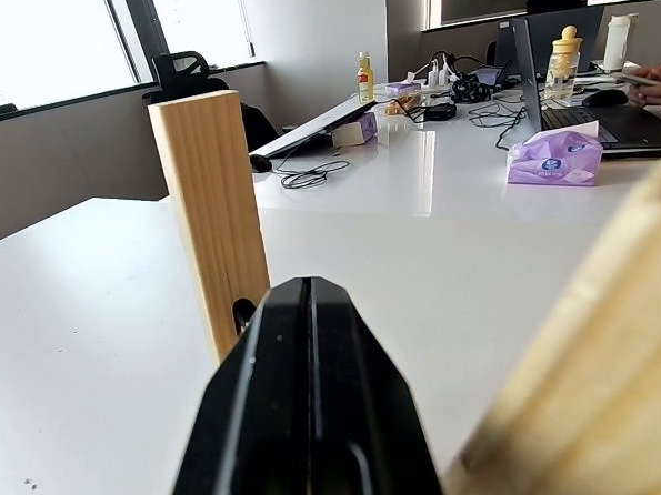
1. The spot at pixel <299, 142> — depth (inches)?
34.4
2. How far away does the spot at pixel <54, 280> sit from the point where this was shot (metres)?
0.502
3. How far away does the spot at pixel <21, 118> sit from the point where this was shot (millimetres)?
1153
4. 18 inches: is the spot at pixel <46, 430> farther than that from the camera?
no
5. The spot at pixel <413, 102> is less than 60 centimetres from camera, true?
no
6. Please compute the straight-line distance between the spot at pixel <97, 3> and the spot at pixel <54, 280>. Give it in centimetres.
171.2
